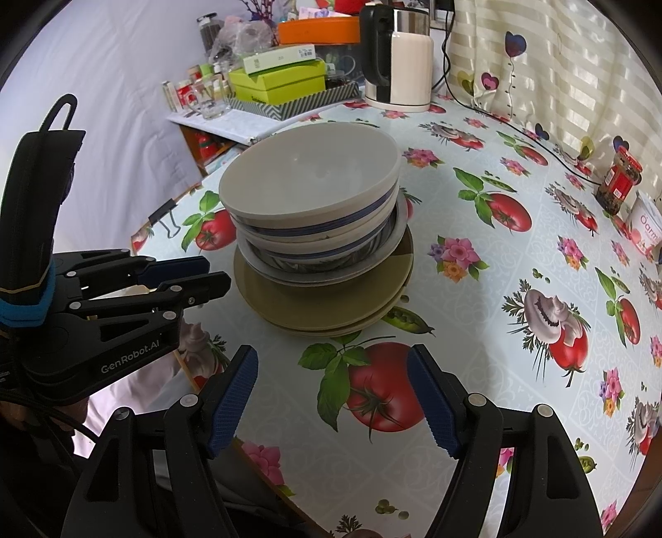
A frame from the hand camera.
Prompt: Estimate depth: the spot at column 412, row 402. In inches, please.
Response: 6.3 inches.

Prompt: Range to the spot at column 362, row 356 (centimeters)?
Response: 18.2 centimeters.

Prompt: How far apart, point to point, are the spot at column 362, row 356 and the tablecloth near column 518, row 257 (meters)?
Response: 0.192 meters.

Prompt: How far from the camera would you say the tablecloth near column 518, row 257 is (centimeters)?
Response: 21.2 centimeters.

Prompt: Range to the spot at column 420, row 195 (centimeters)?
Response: 26.8 centimeters.

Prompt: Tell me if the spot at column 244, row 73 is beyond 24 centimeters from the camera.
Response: Yes.

